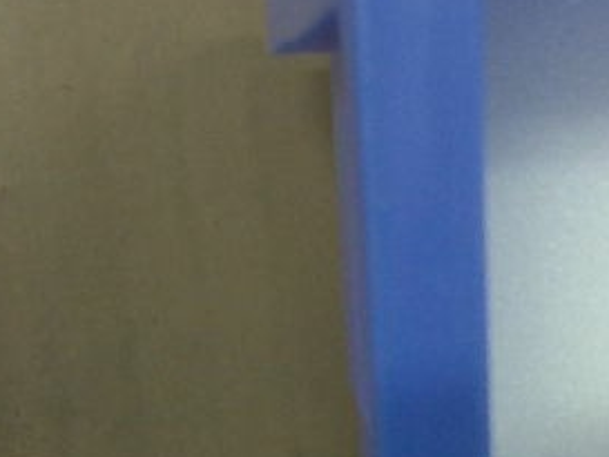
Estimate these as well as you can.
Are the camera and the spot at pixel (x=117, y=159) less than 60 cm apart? yep
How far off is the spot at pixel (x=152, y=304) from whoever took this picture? The distance from the camera to the spot at pixel (x=152, y=304) comes out to 27 cm.
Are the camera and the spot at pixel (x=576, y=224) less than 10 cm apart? nope
